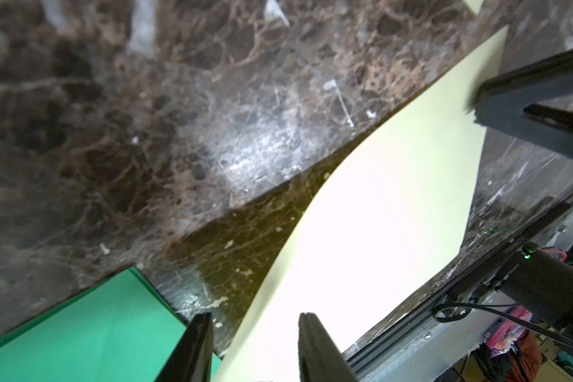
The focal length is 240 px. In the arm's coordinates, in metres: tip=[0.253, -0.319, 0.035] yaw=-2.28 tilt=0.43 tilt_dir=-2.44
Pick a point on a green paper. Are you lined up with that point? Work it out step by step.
Green paper: at (95, 353)
Going straight down, the gripper lands at: (233, 277)
Gap right in the image ≈ -0.060 m
Gap up in the image ≈ -0.012 m
Image right, in the arm's axes = (cos(yaw), sin(yaw)) = (cos(-2.28), sin(-2.28)) = (-0.651, -0.759)
Image up, in the arm's axes = (-sin(yaw), cos(yaw)) = (0.759, -0.651)
Move = gap right · image right + gap up · image up = -0.060 · (-0.651, -0.759) + (-0.012) · (0.759, -0.651) = (0.030, 0.053) m
New position = tip + move = (0.253, -0.319) + (0.030, 0.053) = (0.283, -0.266) m
Length of the move = √(0.030² + 0.053²) = 0.061 m
Lined up (within 0.02 m)? 0.061 ≥ 0.02, so no
